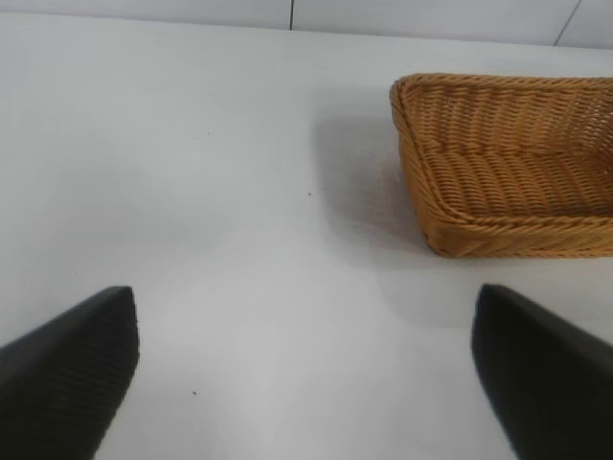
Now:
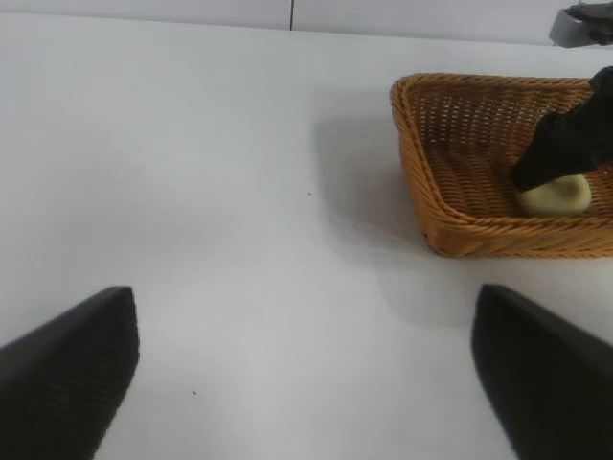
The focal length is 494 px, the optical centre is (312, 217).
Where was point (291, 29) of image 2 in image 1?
[291, 28]
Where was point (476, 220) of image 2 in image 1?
[476, 220]
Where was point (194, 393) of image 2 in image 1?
[194, 393]
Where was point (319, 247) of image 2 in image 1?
[319, 247]
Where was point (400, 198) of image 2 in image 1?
[400, 198]
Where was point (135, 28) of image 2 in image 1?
[134, 28]
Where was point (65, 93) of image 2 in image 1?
[64, 93]
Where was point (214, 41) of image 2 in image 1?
[213, 41]
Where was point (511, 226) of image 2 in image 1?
[511, 226]
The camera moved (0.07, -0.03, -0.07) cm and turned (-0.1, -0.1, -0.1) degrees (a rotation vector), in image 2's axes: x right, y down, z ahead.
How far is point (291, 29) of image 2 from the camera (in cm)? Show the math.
Match in image 1: (291, 28)
Lens distortion: small
Without the rotation = (291, 28) rotated by (0.1, 0.1, 0.1) degrees = (292, 27)
Parallax in y = 27 - 29 = -2 px, too small to triangulate
Estimated depth ≈ 69.3 cm
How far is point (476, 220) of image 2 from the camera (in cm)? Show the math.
Match in image 1: (476, 220)
Lens distortion: small
Without the rotation = (476, 220) rotated by (0.1, 0.1, 0.1) degrees = (477, 219)
Parallax in x = 477 - 476 = 1 px, too small to triangulate
Estimated depth ≈ 37.1 cm
